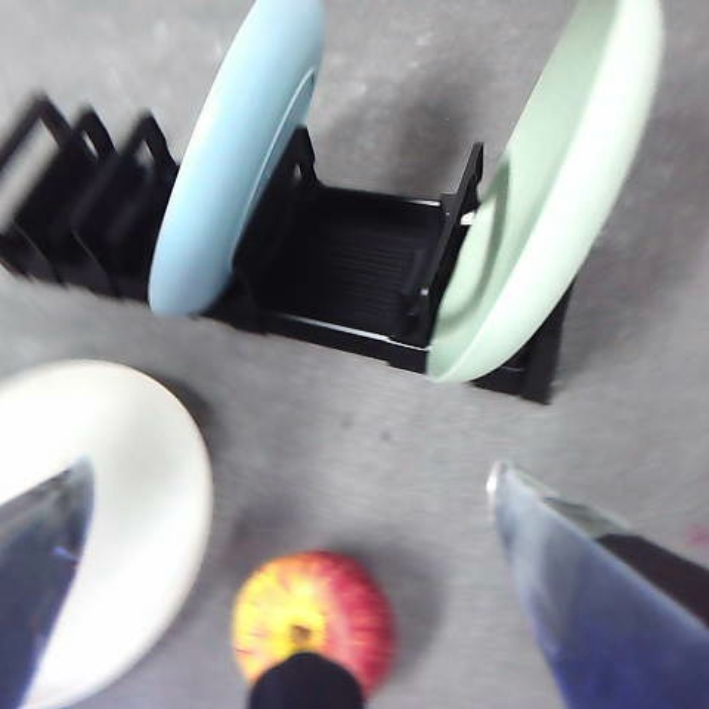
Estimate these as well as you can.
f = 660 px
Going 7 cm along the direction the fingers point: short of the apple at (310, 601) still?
yep

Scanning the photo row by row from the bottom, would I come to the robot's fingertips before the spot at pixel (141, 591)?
nope

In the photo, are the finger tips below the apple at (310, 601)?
nope

